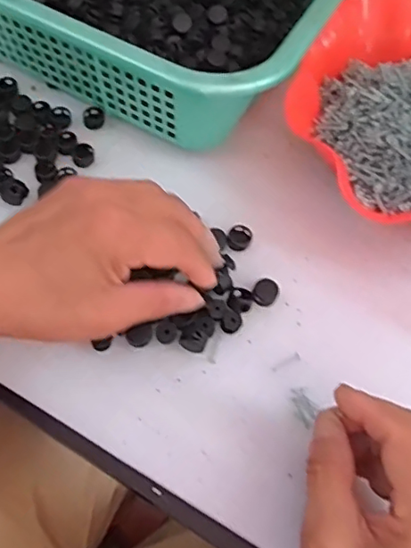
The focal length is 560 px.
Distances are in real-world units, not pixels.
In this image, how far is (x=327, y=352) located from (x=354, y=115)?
6.86 inches

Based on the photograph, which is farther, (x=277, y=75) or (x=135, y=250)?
(x=277, y=75)

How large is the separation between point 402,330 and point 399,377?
1.41 inches

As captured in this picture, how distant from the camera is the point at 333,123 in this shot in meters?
0.419

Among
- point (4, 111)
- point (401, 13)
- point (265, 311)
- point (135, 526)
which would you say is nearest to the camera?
point (265, 311)

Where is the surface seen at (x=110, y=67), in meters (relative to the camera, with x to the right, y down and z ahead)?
(-0.067, -0.145, 0.382)

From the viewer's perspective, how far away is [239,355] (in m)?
0.370

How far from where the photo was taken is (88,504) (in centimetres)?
49.9

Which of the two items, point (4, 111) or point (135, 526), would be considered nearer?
point (4, 111)

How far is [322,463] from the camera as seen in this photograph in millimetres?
295

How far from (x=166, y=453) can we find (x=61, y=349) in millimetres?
89

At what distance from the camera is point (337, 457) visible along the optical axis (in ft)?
0.970

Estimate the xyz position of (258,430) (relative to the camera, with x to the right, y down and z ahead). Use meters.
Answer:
(0.031, 0.092, 0.346)

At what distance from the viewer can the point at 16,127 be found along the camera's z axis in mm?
426

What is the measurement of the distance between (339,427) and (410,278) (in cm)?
15.5

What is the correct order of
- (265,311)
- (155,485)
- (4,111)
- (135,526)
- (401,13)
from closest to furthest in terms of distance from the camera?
(155,485)
(265,311)
(4,111)
(401,13)
(135,526)

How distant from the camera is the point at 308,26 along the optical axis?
375 millimetres

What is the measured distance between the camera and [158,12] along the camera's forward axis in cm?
46.8

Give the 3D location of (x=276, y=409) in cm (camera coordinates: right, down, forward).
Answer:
(4.2, 8.1, 35.4)

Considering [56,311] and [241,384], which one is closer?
[56,311]

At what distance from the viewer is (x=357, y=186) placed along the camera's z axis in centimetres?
39.8

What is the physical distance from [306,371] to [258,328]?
0.130ft

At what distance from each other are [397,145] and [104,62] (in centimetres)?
20.9
